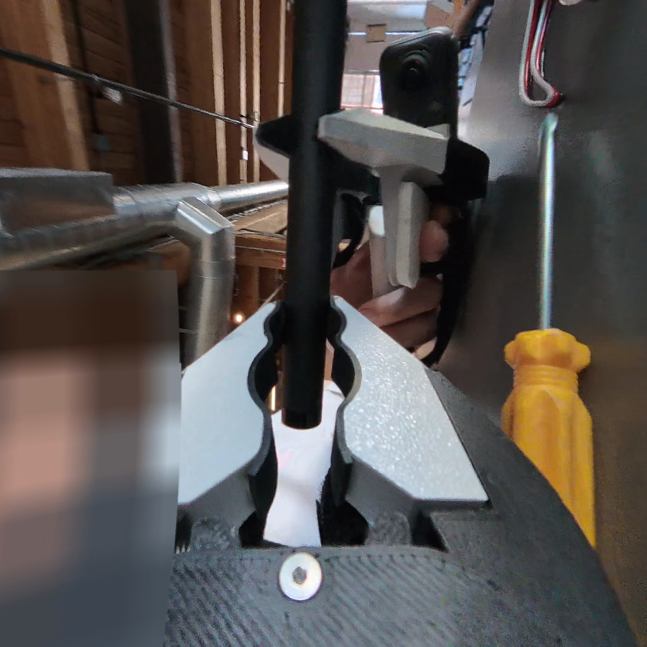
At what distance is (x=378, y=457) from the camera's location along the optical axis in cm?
7.2

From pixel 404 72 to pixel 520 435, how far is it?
0.738 feet

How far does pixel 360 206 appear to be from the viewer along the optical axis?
185mm

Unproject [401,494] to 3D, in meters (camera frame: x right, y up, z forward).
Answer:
(0.014, -0.032, 0.065)

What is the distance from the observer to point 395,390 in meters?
0.089

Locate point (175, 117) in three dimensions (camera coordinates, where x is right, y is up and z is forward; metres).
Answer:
(-1.284, 1.766, 3.014)

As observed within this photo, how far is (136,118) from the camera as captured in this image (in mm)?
3039

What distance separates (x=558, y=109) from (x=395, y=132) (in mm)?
58

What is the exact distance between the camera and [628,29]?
0.313 feet

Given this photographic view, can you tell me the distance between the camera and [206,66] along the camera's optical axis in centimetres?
367.2

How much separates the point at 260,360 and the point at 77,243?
83.86 inches

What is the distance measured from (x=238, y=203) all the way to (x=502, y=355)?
410.2cm

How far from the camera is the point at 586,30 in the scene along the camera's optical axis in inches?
4.63

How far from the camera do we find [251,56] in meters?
4.610
